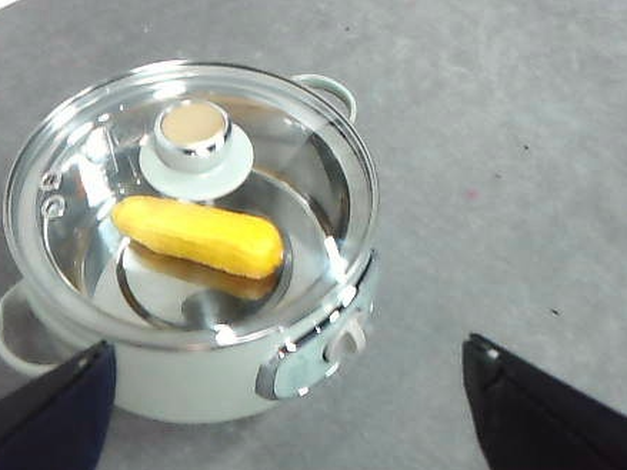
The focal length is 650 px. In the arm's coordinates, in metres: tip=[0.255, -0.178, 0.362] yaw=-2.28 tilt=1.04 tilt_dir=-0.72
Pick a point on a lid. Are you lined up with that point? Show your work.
Lid: pixel (196, 130)
Spot straight below the gripper: below the image
Error right in the image ≈ -0.052 m
Error up in the image ≈ 0.220 m
Image right, in the arm's axes = (cos(yaw), sin(yaw)) = (cos(-2.28), sin(-2.28)) = (-0.651, -0.759)
Image up, in the arm's axes = (-sin(yaw), cos(yaw)) = (0.759, -0.651)
Move = error right × image right + error up × image up = -0.052 × (-0.651, -0.759) + 0.220 × (0.759, -0.651) = (0.201, -0.104) m
Target = tip + move = (0.255, -0.178) + (0.201, -0.104) = (0.456, -0.282) m
Length of the move = √(0.201² + (-0.104)²) = 0.226 m
Lined up (within 0.02 m)? 0.226 ≥ 0.02, so no
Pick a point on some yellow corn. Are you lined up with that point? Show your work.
Yellow corn: pixel (200, 237)
Spot straight below the gripper: below the image
Error right in the image ≈ -0.061 m
Error up in the image ≈ 0.229 m
Image right, in the arm's axes = (cos(yaw), sin(yaw)) = (cos(-2.28), sin(-2.28)) = (-0.651, -0.759)
Image up, in the arm's axes = (-sin(yaw), cos(yaw)) = (0.759, -0.651)
Move = error right × image right + error up × image up = -0.061 × (-0.651, -0.759) + 0.229 × (0.759, -0.651) = (0.214, -0.103) m
Target = tip + move = (0.255, -0.178) + (0.214, -0.103) = (0.469, -0.281) m
Length of the move = √(0.214² + (-0.103)²) = 0.237 m
Lined up (within 0.02 m)? 0.237 ≥ 0.02, so no
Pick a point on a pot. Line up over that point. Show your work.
Pot: pixel (194, 372)
Spot straight below the gripper: below the image
Error right in the image ≈ -0.051 m
Error up in the image ≈ 0.110 m
Image right, in the arm's axes = (cos(yaw), sin(yaw)) = (cos(-2.28), sin(-2.28)) = (-0.651, -0.759)
Image up, in the arm's axes = (-sin(yaw), cos(yaw)) = (0.759, -0.651)
Move = error right × image right + error up × image up = -0.051 × (-0.651, -0.759) + 0.110 × (0.759, -0.651) = (0.117, -0.033) m
Target = tip + move = (0.255, -0.178) + (0.117, -0.033) = (0.372, -0.211) m
Length of the move = √(0.117² + (-0.033)²) = 0.122 m
Lined up before the move (within 0.02 m)? 0.122 ≥ 0.02, so no
